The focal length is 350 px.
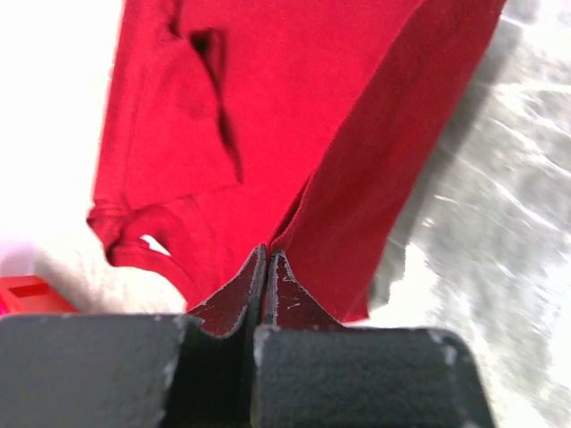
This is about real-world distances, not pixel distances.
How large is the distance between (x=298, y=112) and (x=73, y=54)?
15.83 inches

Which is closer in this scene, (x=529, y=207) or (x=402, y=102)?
(x=402, y=102)

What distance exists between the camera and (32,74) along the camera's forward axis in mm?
493

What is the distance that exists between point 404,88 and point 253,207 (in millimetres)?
173

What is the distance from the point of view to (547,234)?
0.207 metres

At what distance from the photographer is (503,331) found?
219mm

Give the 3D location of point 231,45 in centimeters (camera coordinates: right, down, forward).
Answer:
(-5.2, -16.1, 33.4)

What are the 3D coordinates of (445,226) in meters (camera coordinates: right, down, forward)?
(0.109, 0.009, 0.237)

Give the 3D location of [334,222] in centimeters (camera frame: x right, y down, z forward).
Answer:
(2.7, 0.5, 19.2)

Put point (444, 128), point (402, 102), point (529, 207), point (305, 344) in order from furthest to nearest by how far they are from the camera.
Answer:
point (444, 128) → point (529, 207) → point (402, 102) → point (305, 344)

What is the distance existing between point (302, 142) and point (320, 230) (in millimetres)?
128

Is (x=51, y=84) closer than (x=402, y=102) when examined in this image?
No

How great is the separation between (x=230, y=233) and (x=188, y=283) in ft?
0.258

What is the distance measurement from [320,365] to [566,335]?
0.242 metres

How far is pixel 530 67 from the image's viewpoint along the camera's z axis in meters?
0.211

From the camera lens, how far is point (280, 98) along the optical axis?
305 mm

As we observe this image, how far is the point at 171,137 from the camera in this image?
366 mm

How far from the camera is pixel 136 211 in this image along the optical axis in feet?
1.332

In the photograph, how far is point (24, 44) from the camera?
1.562ft

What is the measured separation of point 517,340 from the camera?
0.215 m

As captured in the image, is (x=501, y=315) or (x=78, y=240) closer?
(x=501, y=315)

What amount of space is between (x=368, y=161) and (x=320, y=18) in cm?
16.2

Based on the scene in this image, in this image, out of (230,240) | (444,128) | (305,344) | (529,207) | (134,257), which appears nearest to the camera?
(305,344)
